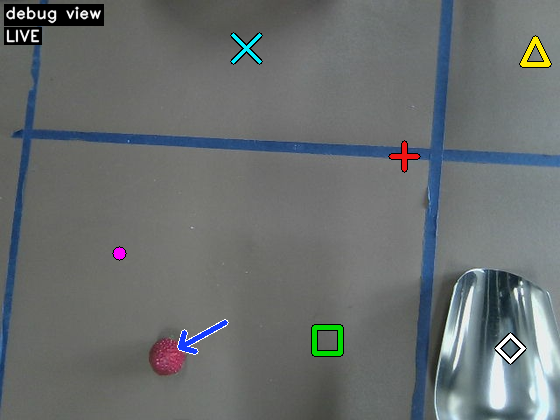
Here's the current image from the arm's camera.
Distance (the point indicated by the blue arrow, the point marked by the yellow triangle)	401 millimeters
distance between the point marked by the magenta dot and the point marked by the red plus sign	280 millimeters
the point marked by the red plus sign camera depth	353 millimeters
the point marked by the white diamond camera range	317 millimeters
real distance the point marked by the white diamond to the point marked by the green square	145 millimeters
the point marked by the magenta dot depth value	391 millimeters
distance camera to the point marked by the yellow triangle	340 millimeters
